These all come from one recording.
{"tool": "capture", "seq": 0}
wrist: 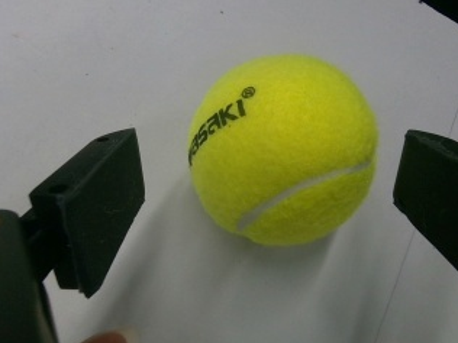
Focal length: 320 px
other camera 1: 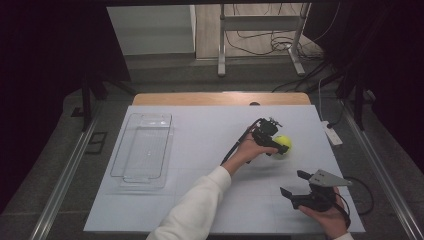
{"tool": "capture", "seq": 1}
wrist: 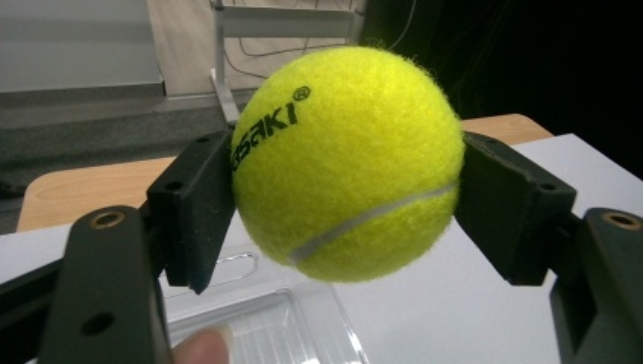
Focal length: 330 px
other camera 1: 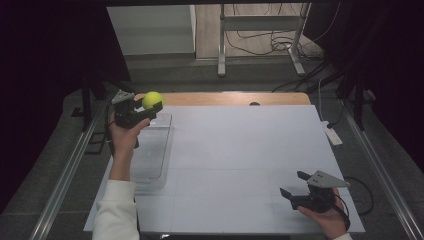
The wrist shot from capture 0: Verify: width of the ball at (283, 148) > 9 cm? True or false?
False.

